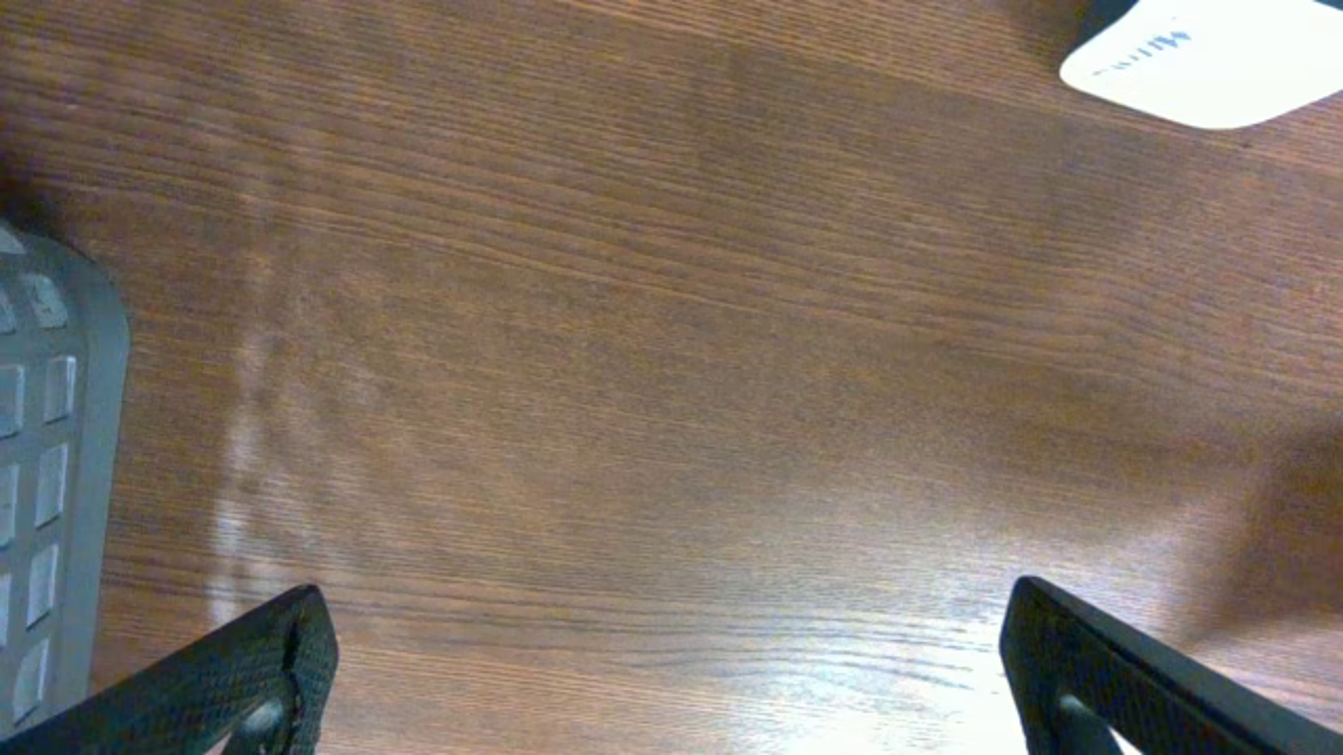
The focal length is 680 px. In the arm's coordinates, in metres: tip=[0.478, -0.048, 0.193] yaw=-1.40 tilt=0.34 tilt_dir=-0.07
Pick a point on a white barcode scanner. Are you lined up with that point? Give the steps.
White barcode scanner: pixel (1213, 63)
Spot straight below the gripper: (632, 398)
Error right in the image ≈ 0.211 m
Error up in the image ≈ 0.132 m
Image right, in the arm's axes = (cos(yaw), sin(yaw)) = (cos(-1.40), sin(-1.40)) = (0.170, -0.985)
Image up, in the arm's axes = (-sin(yaw), cos(yaw)) = (0.985, 0.170)
Move = error right × image right + error up × image up = 0.211 × (0.170, -0.985) + 0.132 × (0.985, 0.170) = (0.166, -0.185) m
New position = tip + move = (0.478, -0.048) + (0.166, -0.185) = (0.644, -0.233) m
Length of the move = √(0.166² + (-0.185)²) = 0.249 m
Lined up (within 0.02 m)? 0.249 ≥ 0.02, so no
